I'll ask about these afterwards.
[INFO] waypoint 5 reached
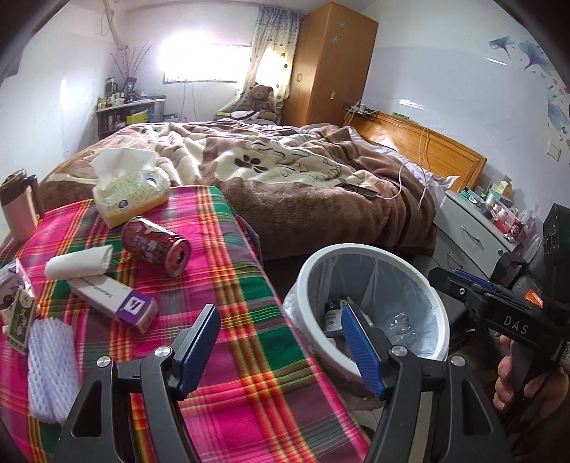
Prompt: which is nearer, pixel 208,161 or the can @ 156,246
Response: the can @ 156,246

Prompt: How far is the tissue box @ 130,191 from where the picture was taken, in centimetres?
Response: 28.5 cm

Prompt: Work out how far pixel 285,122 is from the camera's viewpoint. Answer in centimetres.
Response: 224.2 cm

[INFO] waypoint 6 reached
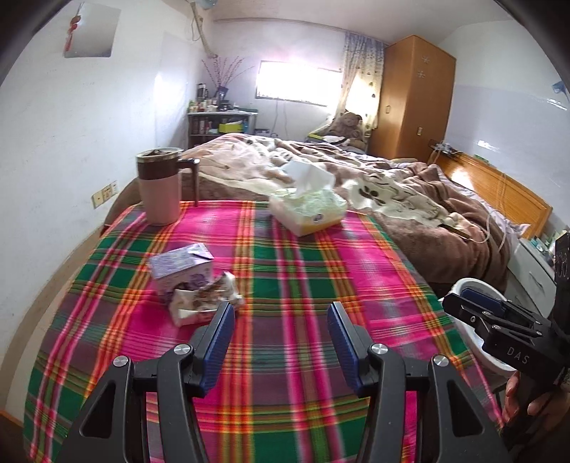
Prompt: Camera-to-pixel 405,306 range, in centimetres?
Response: 27.9 cm

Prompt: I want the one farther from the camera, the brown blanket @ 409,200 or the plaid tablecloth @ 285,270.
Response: the brown blanket

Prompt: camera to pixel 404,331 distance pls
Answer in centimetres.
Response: 24.4 cm

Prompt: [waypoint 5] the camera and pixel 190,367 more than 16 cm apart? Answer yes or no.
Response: no

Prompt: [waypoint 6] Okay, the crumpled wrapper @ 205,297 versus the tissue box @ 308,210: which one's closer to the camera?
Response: the crumpled wrapper

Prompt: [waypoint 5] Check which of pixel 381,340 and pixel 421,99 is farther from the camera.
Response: pixel 421,99

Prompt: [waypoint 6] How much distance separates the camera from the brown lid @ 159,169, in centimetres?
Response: 31.2 cm

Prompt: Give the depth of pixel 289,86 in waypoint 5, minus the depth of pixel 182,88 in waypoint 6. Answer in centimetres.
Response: 41.8 cm

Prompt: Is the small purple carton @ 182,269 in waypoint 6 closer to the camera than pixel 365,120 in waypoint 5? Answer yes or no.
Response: yes

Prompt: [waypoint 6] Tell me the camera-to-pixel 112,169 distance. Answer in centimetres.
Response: 103.6 cm

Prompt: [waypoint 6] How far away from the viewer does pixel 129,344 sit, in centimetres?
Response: 17.8 cm

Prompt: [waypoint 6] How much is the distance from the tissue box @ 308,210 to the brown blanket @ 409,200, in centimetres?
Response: 71.5 cm

